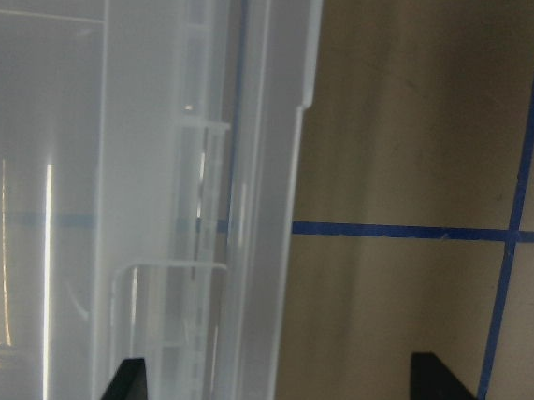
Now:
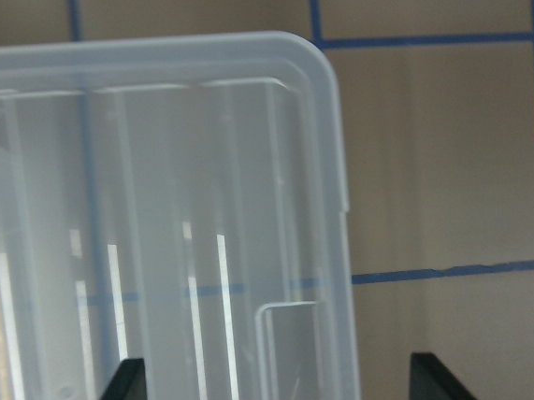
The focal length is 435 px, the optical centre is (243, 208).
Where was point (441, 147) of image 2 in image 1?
out of view
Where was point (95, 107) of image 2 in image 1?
out of view
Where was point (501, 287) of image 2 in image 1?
out of view
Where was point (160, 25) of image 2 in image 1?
out of view
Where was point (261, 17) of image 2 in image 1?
out of view
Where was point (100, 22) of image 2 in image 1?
out of view
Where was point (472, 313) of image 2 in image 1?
out of view
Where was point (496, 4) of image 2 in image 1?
out of view
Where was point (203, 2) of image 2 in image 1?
out of view
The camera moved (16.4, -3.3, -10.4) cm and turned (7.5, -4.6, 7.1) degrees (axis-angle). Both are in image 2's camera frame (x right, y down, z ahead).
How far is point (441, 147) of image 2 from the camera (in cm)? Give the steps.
Match in image 1: out of view, so can't triangulate
Estimated depth ≈ 44.7 cm
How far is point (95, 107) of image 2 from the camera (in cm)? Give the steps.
Match in image 1: out of view, so can't triangulate
Estimated depth ≈ 41.9 cm
